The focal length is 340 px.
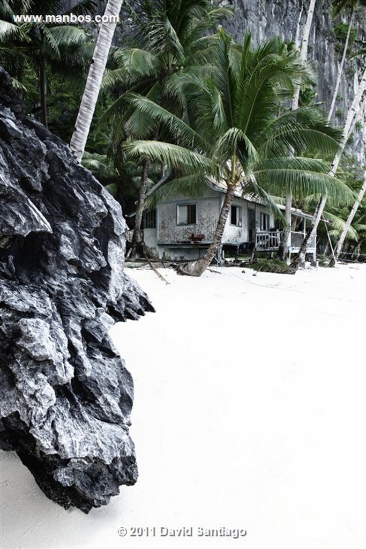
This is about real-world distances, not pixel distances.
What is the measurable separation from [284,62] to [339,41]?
4406 cm

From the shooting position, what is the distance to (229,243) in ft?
51.6

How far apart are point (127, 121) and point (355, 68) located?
48.0 meters

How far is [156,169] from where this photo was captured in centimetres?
2116

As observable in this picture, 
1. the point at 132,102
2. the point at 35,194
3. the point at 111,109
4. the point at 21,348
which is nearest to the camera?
the point at 21,348

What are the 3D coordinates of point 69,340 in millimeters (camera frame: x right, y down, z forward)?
(-822, 475, 2449)

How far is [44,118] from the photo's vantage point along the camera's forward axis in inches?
489

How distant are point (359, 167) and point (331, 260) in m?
20.5

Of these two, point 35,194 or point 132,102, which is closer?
point 35,194

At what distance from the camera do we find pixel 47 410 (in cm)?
201

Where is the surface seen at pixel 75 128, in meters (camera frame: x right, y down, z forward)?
(-1.88, -2.56, 5.95)

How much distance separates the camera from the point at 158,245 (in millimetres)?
16656

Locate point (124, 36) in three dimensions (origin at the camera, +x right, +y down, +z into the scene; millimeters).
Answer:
(-2624, -10578, 15062)

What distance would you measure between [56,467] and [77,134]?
214 inches

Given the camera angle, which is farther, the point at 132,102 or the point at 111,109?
the point at 111,109

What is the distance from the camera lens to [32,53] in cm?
1307

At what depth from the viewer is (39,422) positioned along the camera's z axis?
6.40 feet

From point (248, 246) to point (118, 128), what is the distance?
8242 millimetres

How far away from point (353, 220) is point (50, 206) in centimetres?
3104

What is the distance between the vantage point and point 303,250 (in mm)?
15445

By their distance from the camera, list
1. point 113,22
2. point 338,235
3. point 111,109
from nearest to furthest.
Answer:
1. point 113,22
2. point 111,109
3. point 338,235

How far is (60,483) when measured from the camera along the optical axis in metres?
2.02
